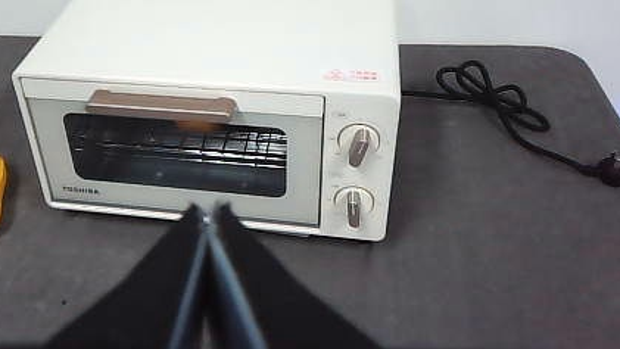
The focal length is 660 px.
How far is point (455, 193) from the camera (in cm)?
75.0
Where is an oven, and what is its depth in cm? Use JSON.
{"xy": [217, 40], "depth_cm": 65.1}
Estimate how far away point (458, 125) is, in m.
0.851
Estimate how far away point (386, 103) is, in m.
0.563
